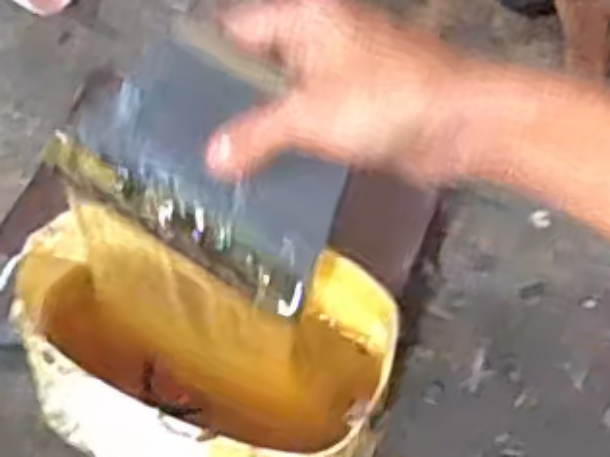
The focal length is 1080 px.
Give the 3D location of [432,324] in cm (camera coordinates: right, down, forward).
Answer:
(8.2, 6.2, 69.2)

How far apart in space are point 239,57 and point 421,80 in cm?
9.4

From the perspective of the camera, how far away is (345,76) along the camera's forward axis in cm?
44.6

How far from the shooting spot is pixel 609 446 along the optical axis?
0.654 metres

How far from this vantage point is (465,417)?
2.158 ft

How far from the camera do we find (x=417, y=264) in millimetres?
711

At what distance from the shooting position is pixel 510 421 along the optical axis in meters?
0.659

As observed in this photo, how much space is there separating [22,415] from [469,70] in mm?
360

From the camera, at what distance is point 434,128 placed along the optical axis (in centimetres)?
44.2

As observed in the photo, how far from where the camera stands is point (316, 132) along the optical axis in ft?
1.487

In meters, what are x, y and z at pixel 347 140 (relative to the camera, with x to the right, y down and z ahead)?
(0.017, -0.036, 0.451)

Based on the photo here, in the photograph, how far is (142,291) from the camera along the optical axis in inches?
22.43

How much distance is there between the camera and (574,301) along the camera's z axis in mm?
703

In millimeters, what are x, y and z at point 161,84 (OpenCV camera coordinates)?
(-65, -64, 491)
